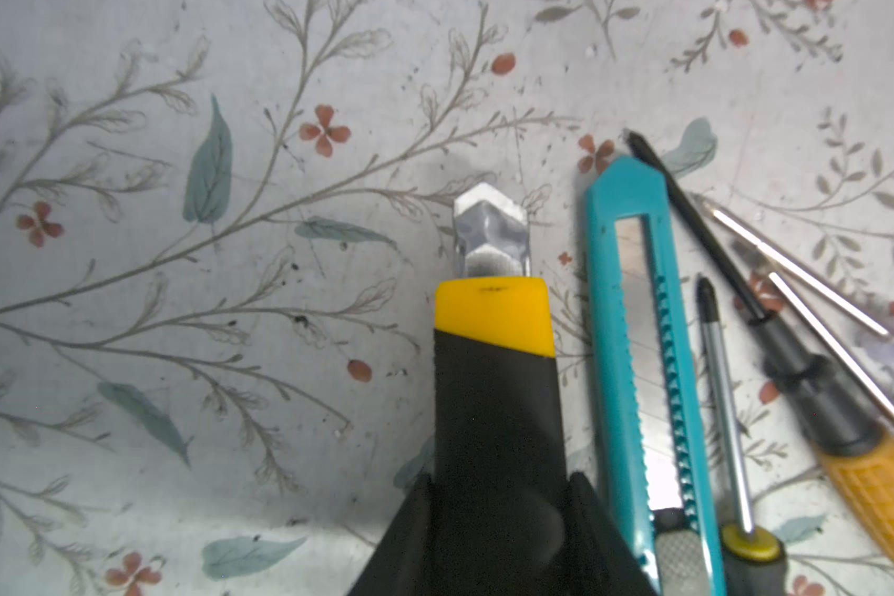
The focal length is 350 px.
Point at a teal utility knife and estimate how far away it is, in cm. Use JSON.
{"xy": [626, 194], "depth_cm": 10.3}
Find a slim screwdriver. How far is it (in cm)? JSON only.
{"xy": [756, 564], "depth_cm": 10.1}
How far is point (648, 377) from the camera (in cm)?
11.3
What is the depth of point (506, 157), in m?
0.11
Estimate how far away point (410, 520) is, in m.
0.08
